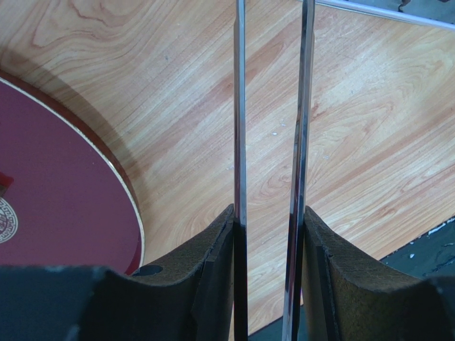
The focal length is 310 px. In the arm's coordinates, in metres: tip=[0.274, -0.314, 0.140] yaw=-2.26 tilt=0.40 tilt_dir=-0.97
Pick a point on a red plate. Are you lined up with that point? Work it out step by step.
Red plate: at (63, 220)
Spot straight below the gripper: (253, 125)
Error right in the image ≈ -0.180 m
Error up in the image ≈ -0.088 m
Image right, in the arm's axes = (cos(yaw), sin(yaw)) = (cos(-2.26), sin(-2.26)) = (-0.636, -0.772)
Image up, in the arm's axes = (-sin(yaw), cos(yaw)) = (0.772, -0.636)
Move = error right × image right + error up × image up = -0.180 × (-0.636, -0.772) + (-0.088) × (0.772, -0.636) = (0.047, 0.195) m
New position = tip + move = (0.274, -0.314) + (0.047, 0.195) = (0.321, -0.119) m
Distance to move = √(0.047² + 0.195²) = 0.201 m
Lined up (within 0.02 m)? 0.201 ≥ 0.02, so no
